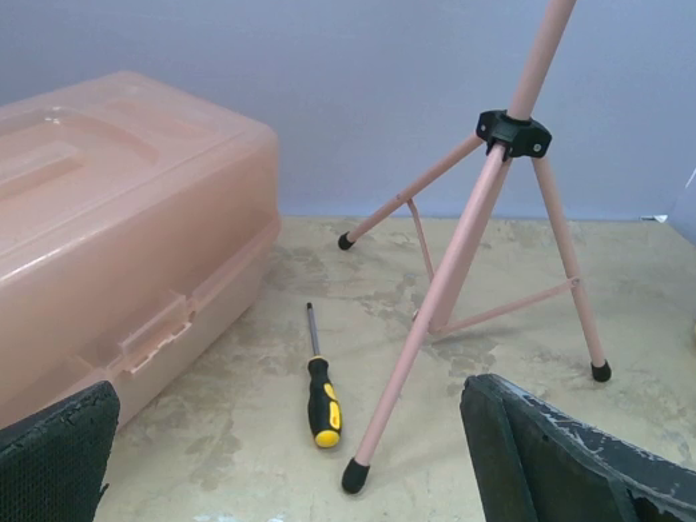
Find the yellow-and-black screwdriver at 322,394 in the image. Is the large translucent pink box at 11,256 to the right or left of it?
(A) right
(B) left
B
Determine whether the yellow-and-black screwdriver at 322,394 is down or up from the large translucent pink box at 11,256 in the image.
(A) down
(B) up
A
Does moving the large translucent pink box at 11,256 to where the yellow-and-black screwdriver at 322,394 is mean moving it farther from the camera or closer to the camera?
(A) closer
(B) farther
B
